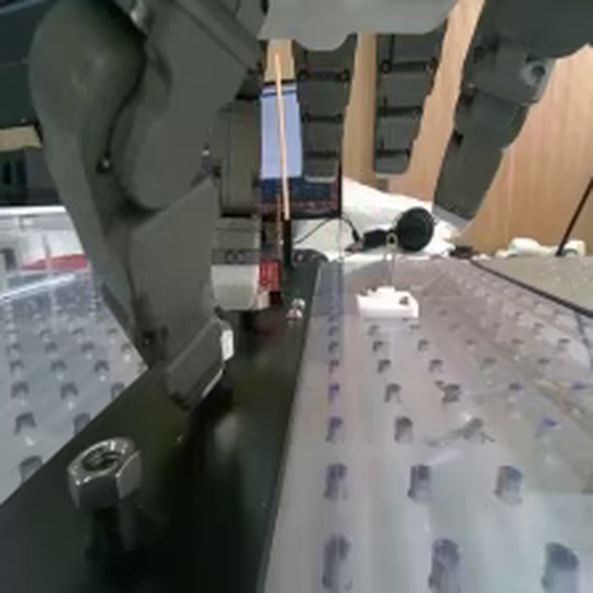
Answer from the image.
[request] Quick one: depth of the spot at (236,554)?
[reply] 7.6 cm.
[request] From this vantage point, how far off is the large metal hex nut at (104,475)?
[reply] 7.2 cm.
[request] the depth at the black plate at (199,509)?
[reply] 8.7 cm.
